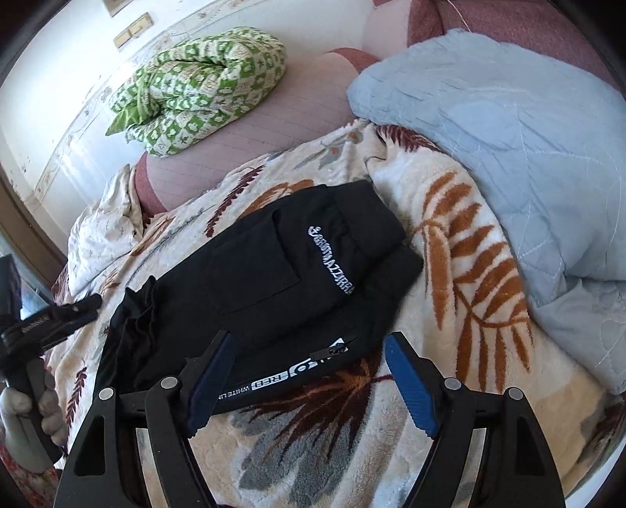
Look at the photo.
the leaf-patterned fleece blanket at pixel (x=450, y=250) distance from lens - 0.133 m
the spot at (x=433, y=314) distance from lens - 0.119 m
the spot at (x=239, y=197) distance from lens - 0.416 m
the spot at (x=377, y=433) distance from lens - 0.113 m
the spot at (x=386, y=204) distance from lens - 0.213 m
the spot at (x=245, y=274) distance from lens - 0.214 m
